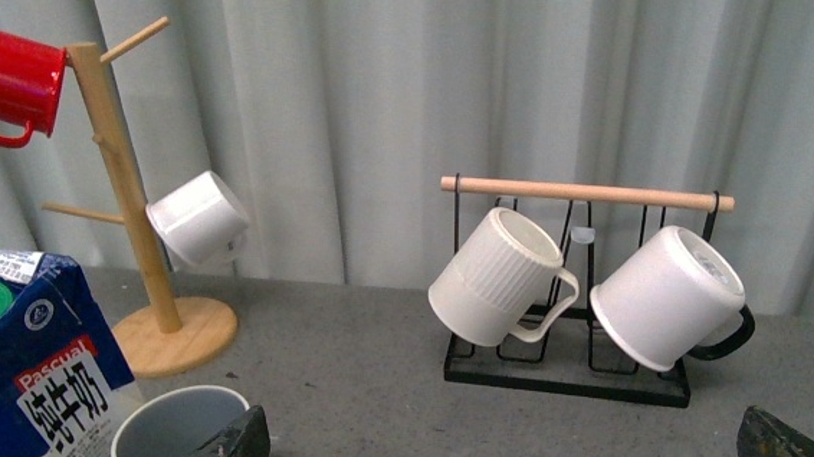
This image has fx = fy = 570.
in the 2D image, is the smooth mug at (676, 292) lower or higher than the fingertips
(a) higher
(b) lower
a
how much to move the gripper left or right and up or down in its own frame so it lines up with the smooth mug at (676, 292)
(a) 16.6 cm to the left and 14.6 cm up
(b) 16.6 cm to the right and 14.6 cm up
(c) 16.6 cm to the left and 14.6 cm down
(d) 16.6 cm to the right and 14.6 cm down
d
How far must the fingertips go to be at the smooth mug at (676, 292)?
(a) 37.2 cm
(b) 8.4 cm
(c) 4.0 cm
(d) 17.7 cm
a
